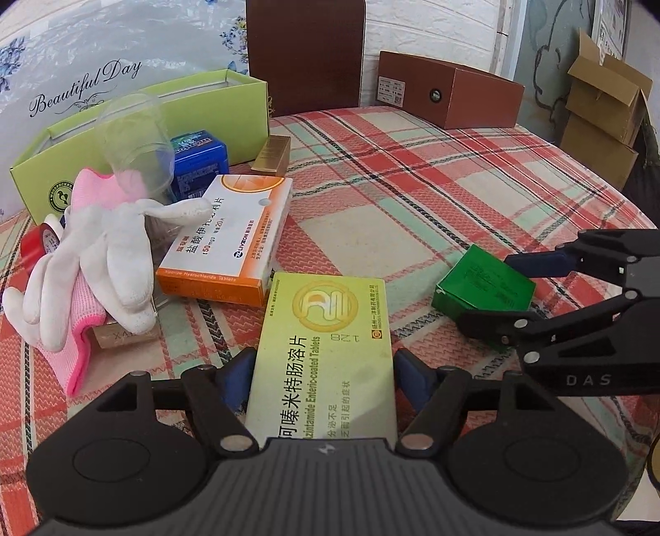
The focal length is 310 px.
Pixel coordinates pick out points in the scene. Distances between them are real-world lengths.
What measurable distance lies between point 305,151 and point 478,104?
343mm

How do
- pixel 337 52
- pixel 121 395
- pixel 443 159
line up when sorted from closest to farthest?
pixel 121 395 < pixel 443 159 < pixel 337 52

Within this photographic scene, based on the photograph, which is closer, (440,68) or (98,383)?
(98,383)

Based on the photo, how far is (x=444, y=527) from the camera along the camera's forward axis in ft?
0.115

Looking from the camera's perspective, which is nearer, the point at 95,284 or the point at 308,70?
the point at 95,284

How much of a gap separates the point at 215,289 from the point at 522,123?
119.2 cm

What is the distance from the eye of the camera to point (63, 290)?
114mm

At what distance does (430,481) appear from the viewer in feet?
0.155

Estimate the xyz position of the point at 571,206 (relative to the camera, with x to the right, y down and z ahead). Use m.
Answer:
(0.350, -0.104, 0.325)

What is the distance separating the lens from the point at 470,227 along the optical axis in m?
0.255

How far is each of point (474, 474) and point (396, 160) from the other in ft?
1.144

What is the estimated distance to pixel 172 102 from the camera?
0.722 feet

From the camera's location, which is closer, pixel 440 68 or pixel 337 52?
pixel 440 68

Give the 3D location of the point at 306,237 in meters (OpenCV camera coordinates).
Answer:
(-0.015, -0.031, 0.232)

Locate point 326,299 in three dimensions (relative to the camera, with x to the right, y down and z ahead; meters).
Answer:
(0.000, 0.011, 0.158)

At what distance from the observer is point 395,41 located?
460 millimetres

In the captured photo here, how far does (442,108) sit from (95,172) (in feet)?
1.556

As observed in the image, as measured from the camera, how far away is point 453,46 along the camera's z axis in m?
0.521

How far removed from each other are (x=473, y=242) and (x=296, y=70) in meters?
0.379

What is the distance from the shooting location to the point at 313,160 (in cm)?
32.4

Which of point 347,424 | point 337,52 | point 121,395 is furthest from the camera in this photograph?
point 337,52

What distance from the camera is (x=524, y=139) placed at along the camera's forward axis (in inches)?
19.35

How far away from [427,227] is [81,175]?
29.3 cm
